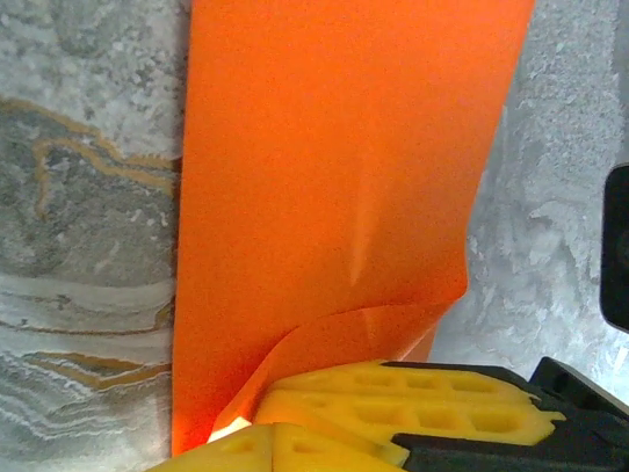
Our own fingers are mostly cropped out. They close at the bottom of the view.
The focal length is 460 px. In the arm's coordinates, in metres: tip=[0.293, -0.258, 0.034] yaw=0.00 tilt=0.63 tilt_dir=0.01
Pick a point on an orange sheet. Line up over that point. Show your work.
Orange sheet: pixel (341, 118)
Going straight down, the gripper lands at: (223, 402)
Gap right in the picture ≈ 0.031 m
Gap up in the picture ≈ 0.061 m
Picture right, in the arm's axes = (cos(yaw), sin(yaw)) = (cos(0.00), sin(0.00)) = (1.000, 0.000)
Picture up, in the arm's axes = (-sin(yaw), cos(yaw)) = (0.000, 1.000)
Move = gap right · picture right + gap up · picture up = 0.031 · (1.000, 0.000) + 0.061 · (0.000, 1.000) = (0.031, 0.061) m
Goal = tip + move = (0.293, -0.258) + (0.031, 0.061) = (0.324, -0.197) m
Length of the move = √(0.031² + 0.061²) = 0.068 m
Lined up to begin with (within 0.02 m)? 0.068 ≥ 0.02, so no
